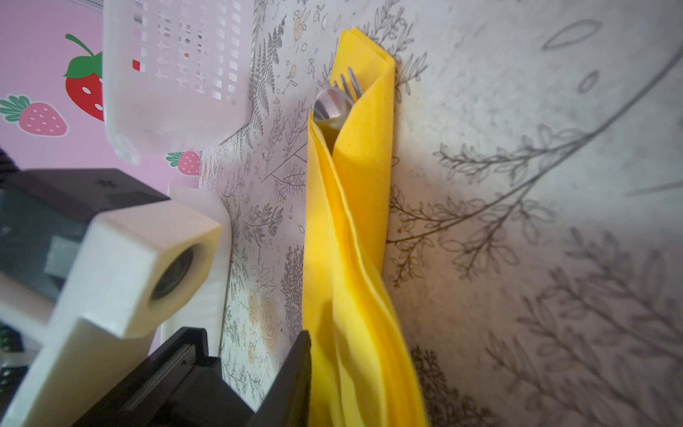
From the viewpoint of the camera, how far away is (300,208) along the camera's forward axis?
0.503 feet

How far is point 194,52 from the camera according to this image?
204 mm

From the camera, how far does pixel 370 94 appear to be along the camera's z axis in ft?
0.288

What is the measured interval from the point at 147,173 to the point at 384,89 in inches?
27.94

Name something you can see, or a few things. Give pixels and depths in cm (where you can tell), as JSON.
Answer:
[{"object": "thin yellow paper napkin roll", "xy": [355, 221]}, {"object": "silvery metal utensils", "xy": [334, 98], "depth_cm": 10.0}]

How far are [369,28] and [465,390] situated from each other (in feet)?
0.430

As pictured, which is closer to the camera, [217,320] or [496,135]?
[496,135]

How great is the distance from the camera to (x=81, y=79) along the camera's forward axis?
53.5 cm

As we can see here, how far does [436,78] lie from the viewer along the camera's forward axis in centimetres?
7.9

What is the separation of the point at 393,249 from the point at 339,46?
0.096 m

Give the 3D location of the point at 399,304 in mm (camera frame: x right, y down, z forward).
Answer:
(22, 33, 87)

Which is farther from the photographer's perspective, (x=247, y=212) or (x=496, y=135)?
(x=247, y=212)

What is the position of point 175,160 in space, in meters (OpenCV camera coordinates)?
(-0.429, -0.119, 0.633)

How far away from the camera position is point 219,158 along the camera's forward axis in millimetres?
393

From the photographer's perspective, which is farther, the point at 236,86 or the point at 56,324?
the point at 236,86

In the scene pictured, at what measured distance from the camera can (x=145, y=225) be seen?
6.7 cm

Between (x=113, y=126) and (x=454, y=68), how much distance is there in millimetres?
218

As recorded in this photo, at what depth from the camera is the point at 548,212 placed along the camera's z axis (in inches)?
2.15
